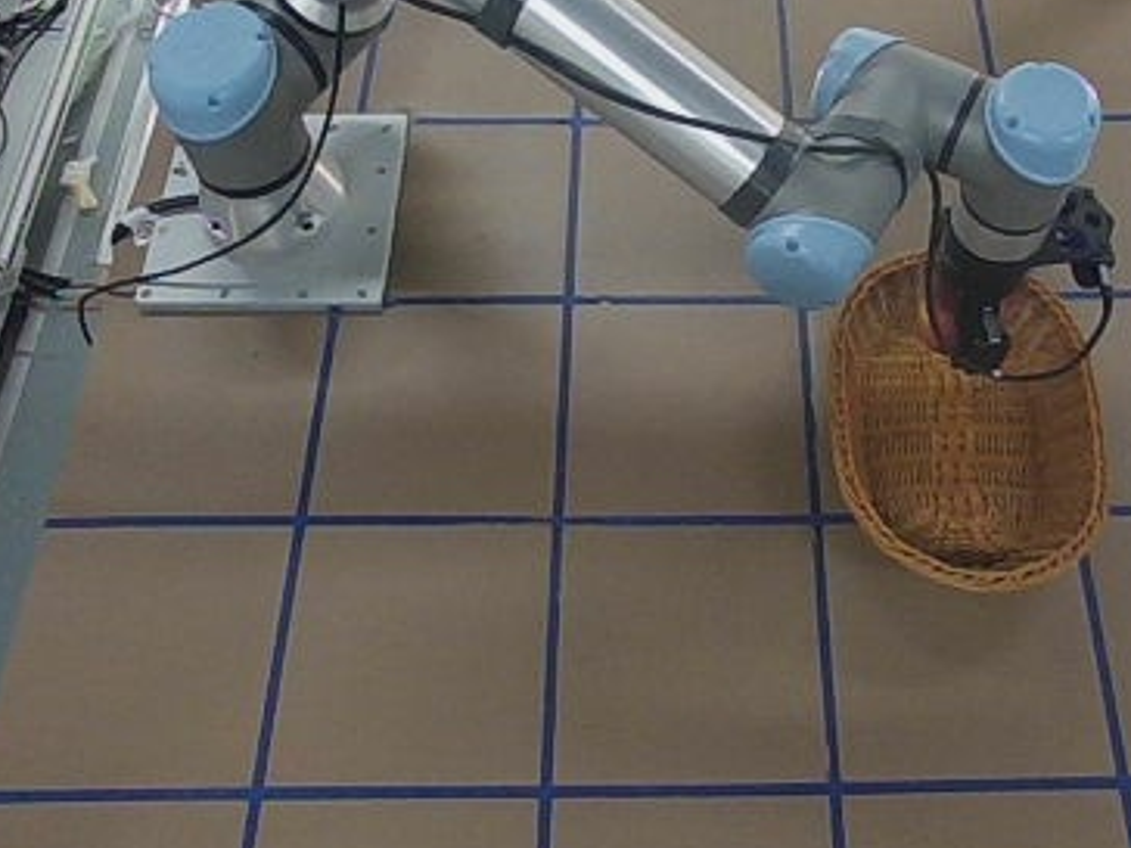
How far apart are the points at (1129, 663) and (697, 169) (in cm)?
59.0
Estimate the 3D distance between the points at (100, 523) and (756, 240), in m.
0.700
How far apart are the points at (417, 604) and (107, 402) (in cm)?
38.2
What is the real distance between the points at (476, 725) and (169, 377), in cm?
47.0
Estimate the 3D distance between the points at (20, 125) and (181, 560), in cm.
149.5
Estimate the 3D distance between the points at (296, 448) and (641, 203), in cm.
43.9
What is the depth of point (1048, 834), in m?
0.923
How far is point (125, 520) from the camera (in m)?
1.059
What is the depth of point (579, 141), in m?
1.283
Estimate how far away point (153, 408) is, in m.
1.118
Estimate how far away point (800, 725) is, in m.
0.968
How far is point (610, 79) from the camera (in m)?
0.730
